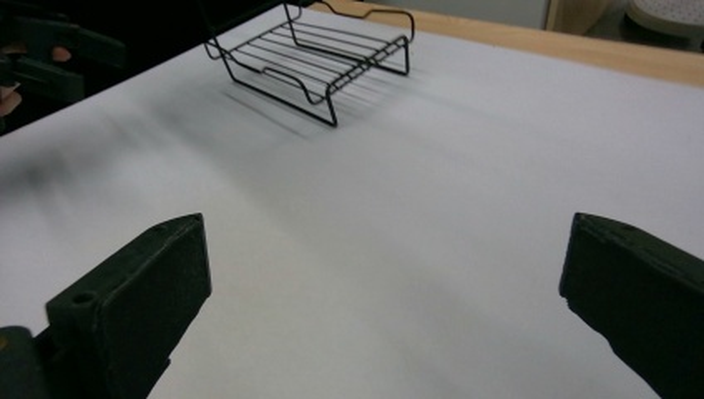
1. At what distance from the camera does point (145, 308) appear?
6.7 centimeters
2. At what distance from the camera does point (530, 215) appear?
23.5 centimeters
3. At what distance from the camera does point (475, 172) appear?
27.0 centimeters
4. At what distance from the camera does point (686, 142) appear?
25.3 centimeters
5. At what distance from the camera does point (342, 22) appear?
52.3 centimeters
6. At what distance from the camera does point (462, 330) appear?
19.2 centimeters
